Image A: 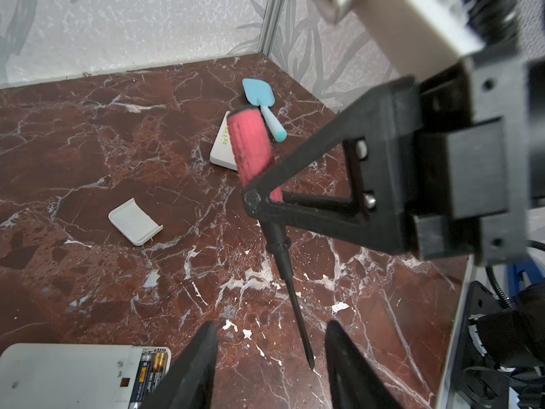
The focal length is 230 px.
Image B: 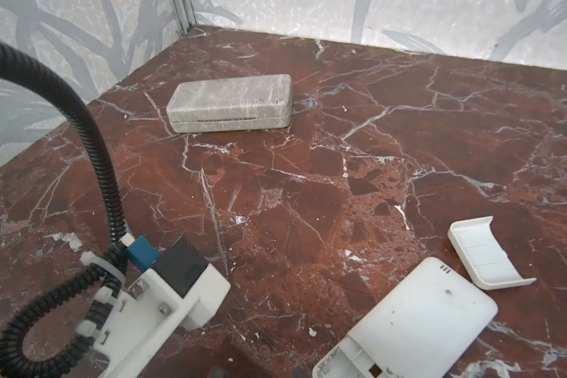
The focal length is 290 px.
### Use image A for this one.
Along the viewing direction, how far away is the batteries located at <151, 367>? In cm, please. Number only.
21.6

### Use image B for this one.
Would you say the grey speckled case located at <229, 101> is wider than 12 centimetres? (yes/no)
no

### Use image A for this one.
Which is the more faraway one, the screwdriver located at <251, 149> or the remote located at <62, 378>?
remote

